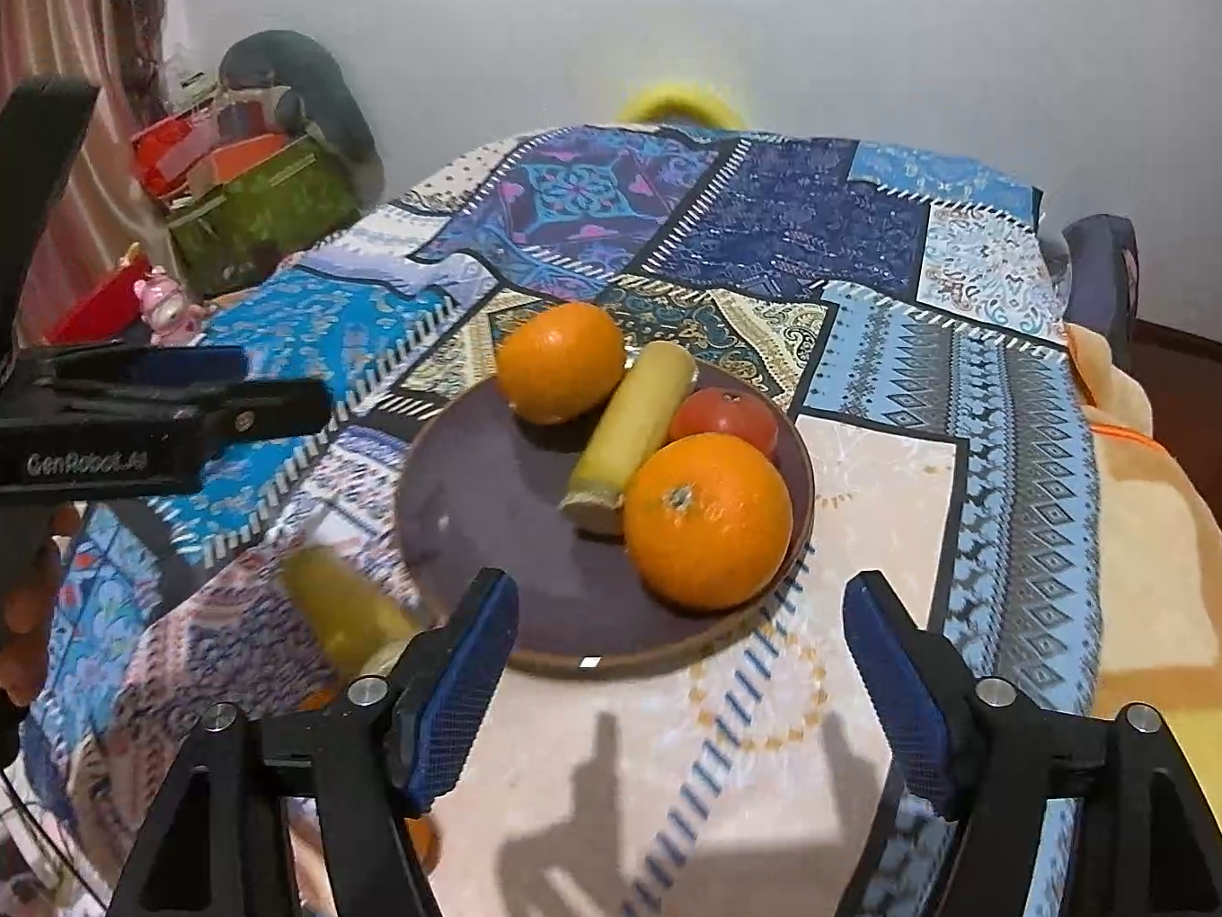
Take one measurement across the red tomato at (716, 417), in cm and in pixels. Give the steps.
Real size: about 4.5 cm
Edge pixels: (677, 411), (778, 428)
Apparent size = sqrt((778 - 677)^2 + (428 - 411)^2) = 102 px
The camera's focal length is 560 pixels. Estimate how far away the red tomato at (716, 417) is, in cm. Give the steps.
Distance from the camera = focal length * real size / apparent size = 560 * 4.5 / 102 = 24.7 cm
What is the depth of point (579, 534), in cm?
24.3
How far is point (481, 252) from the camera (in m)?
0.390
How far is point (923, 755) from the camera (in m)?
0.066
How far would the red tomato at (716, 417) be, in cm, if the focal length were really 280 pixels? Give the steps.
Distance from the camera = focal length * real size / apparent size = 280 * 4.5 / 102 = 12.4 cm
